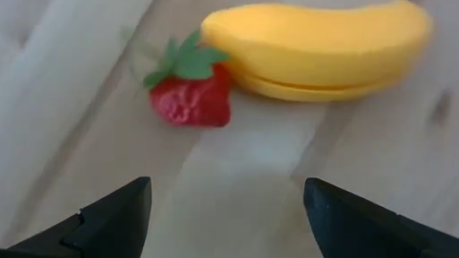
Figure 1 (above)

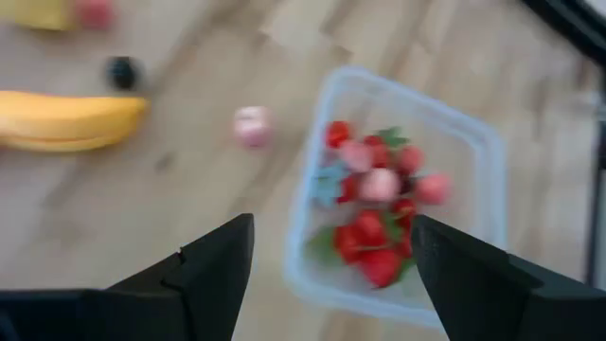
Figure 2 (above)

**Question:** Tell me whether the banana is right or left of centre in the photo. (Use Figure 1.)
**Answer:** right

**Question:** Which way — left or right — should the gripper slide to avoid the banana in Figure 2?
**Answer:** right

